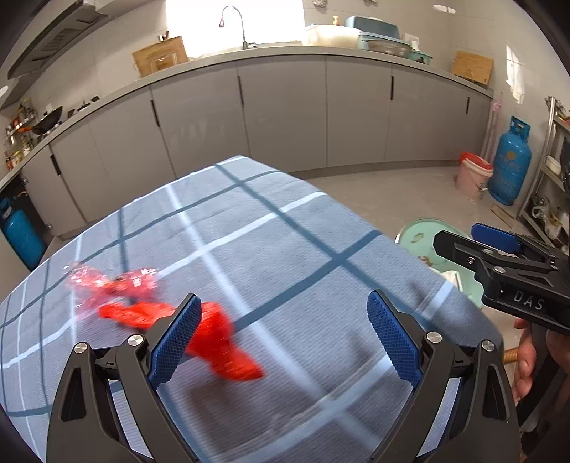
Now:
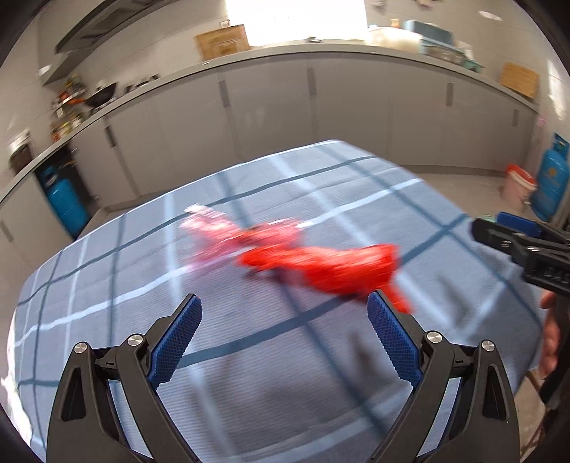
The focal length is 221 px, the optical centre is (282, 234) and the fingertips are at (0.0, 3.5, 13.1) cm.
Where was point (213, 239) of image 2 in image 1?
[90, 291]
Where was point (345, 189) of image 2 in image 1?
[223, 219]
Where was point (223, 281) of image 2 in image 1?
[102, 329]
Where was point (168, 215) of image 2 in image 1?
[76, 260]
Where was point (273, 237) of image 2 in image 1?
[128, 288]
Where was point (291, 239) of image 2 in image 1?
[141, 291]
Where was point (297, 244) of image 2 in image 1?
[152, 293]
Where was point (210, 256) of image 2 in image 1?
[91, 306]
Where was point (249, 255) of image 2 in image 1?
[103, 311]
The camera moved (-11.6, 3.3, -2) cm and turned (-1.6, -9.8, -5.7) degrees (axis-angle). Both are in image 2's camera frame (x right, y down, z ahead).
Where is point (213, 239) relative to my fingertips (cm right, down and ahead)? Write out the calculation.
Match in image 1: (90, 291)
Lens distortion: too large to triangulate
Depth by eye: about 22.7 cm
Right of the camera: about -7.3 cm
Down from the camera: about 0.6 cm
Offset = (right, down, depth) - fingertips = (-7.3, 0.6, 22.7) - (0.0, 3.5, 13.1) = (-7.3, -2.9, 9.6) cm
Between the fingers? no
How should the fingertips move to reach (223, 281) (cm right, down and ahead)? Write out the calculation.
Match in image 1: (102, 329)
Lens distortion: too large to triangulate
Depth by eye: about 21.9 cm
Right of the camera: about -6.1 cm
Down from the camera: about 4.9 cm
Offset = (right, down, depth) - fingertips = (-6.1, 4.9, 21.9) - (0.0, 3.5, 13.1) = (-6.1, 1.4, 8.8) cm
Between the fingers? no
